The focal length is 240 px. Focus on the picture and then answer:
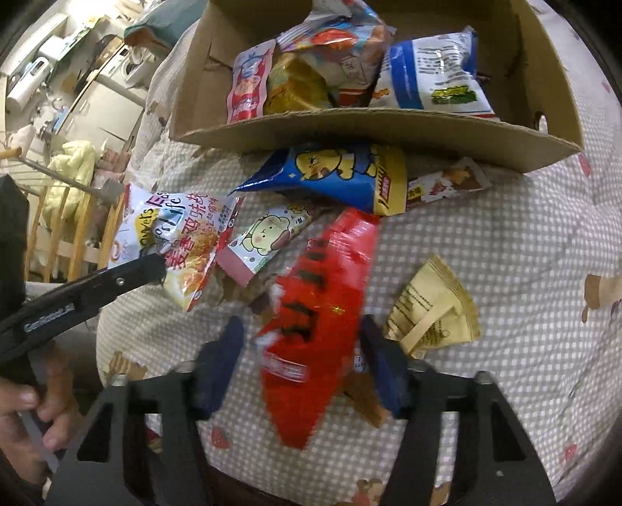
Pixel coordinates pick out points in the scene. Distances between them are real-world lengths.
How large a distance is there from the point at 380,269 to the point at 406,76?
12.7 centimetres

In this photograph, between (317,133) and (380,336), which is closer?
(380,336)

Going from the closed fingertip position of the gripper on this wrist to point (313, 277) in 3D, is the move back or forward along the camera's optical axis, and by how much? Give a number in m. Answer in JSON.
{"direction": "back", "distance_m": 0.024}

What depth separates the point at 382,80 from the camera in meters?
0.118

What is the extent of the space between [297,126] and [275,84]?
0.070 m

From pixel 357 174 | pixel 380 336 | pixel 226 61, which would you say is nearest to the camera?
pixel 380 336

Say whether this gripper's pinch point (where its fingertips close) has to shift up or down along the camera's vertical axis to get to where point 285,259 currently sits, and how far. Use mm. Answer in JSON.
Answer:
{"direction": "up", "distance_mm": 36}

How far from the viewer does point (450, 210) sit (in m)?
0.135

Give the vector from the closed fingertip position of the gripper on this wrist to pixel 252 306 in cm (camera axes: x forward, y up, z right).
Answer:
(5.4, -0.1, -3.9)

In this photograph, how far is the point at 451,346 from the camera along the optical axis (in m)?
0.121

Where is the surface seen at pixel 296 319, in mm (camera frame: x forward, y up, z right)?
(100, -26, -2)

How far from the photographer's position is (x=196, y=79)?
0.527ft

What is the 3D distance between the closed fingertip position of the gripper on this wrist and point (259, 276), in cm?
6.8

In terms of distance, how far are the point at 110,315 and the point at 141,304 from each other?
80 millimetres

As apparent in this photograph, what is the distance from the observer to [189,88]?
6.21 inches

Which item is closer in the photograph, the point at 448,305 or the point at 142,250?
the point at 448,305

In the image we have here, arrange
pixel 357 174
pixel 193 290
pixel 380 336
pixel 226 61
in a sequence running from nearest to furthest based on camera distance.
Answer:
1. pixel 380 336
2. pixel 357 174
3. pixel 193 290
4. pixel 226 61

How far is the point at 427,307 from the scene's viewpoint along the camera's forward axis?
11.7 cm

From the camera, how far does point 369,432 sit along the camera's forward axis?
4.98 inches

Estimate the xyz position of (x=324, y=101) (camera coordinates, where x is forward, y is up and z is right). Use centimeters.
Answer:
(16.0, 12.4, 1.8)

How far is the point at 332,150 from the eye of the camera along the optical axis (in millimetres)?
141

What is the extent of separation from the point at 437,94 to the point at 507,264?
11.3 centimetres

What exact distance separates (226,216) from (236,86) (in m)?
0.138

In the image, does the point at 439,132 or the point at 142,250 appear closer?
the point at 439,132

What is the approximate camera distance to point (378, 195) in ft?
0.404

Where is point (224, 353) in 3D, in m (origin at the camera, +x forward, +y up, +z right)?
(0.085, -0.037, -0.030)

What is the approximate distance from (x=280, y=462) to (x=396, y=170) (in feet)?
0.739
